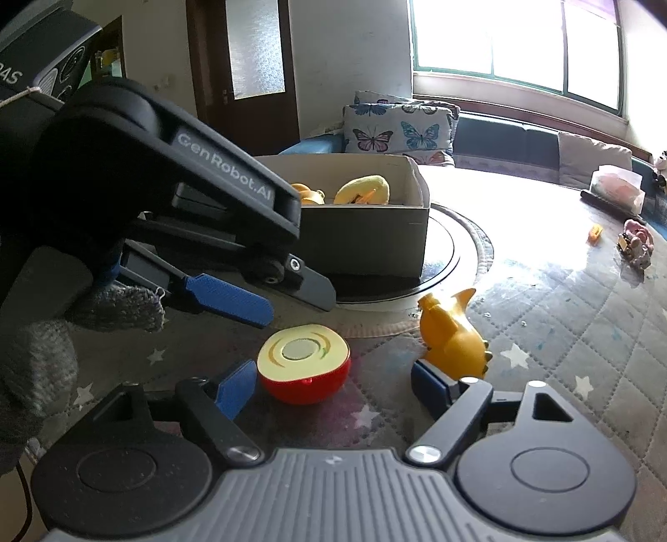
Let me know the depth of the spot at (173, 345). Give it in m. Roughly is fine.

Estimated at 0.22 m.

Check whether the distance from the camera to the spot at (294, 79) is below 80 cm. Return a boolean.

false

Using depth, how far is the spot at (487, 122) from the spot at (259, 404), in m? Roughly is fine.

1.93 m or so.

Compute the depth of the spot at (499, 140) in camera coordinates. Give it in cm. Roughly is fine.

I'd estimate 151 cm.

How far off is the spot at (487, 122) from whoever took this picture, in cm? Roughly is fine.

That's 148 cm.

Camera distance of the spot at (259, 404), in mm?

I'd say 176 mm.

